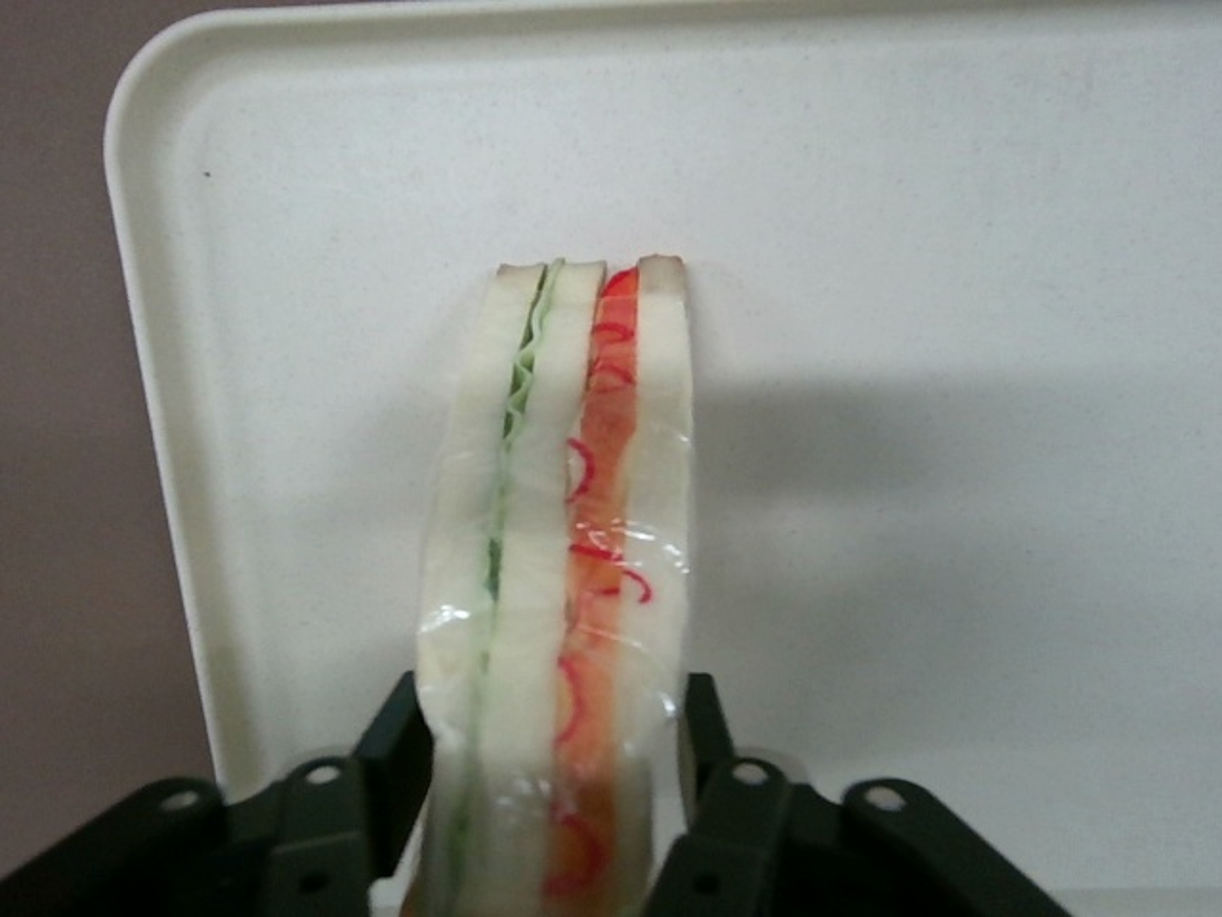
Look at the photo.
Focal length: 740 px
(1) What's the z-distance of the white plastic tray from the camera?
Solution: About 7.3 inches.
